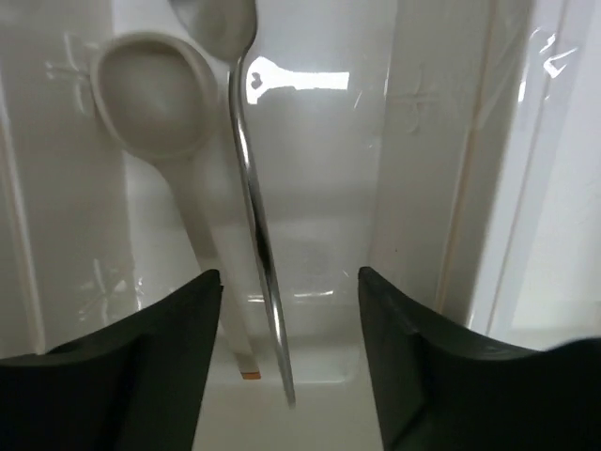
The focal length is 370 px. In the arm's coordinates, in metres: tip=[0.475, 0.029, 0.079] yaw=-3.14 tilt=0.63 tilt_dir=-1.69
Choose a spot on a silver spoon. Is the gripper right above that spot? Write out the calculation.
Silver spoon: pixel (222, 25)
Going straight down, the gripper lands at: (285, 244)
Gap right in the image ~ -0.024 m
Gap up in the image ~ 0.099 m
Image right, in the arm's axes = (cos(yaw), sin(yaw)) = (cos(-3.14), sin(-3.14)) = (-1.000, -0.002)
Image up, in the arm's axes = (-sin(yaw), cos(yaw)) = (0.002, -1.000)
Move = gap right * image right + gap up * image up = -0.024 * (-1.000, -0.002) + 0.099 * (0.002, -1.000) = (0.024, -0.099) m
Goal = tip + move = (0.475, 0.029) + (0.024, -0.099) = (0.499, -0.070) m
Distance to move = sqrt(0.024**2 + (-0.099)**2) = 0.102 m
Lined up (within 0.02 m)? 0.102 >= 0.02, so no
